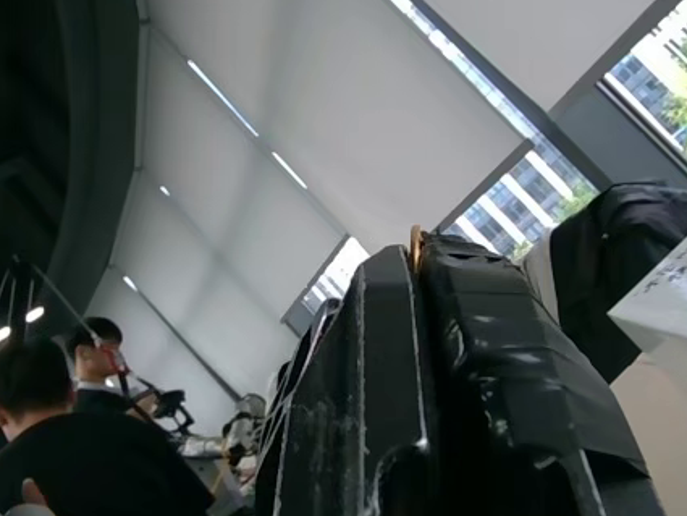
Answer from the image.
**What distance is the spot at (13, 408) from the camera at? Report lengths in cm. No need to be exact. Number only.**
118

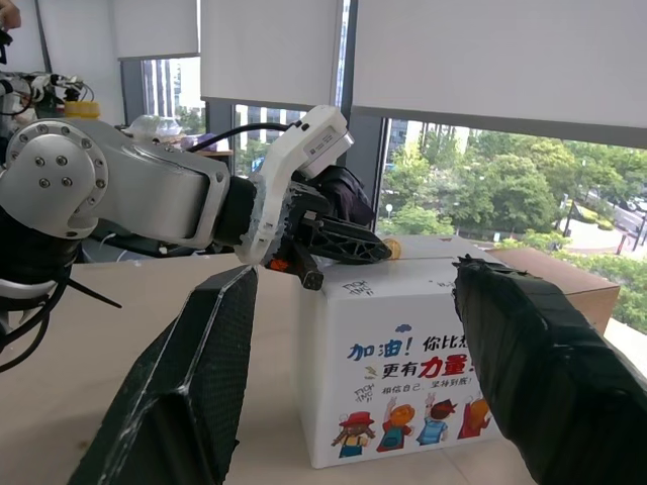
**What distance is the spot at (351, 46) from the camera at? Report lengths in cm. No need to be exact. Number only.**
104

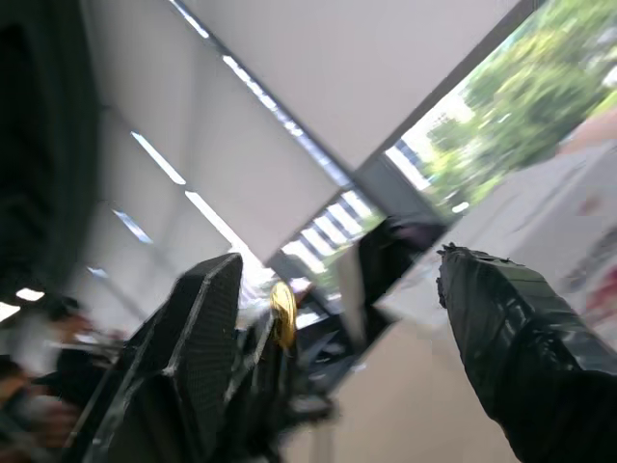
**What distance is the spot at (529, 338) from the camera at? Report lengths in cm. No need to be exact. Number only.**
6

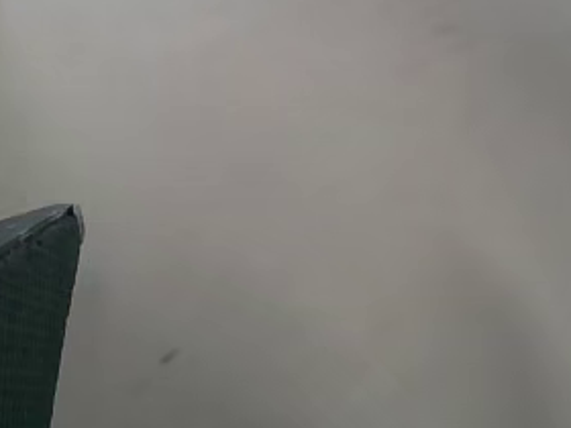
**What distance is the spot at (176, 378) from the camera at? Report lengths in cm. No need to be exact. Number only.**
13

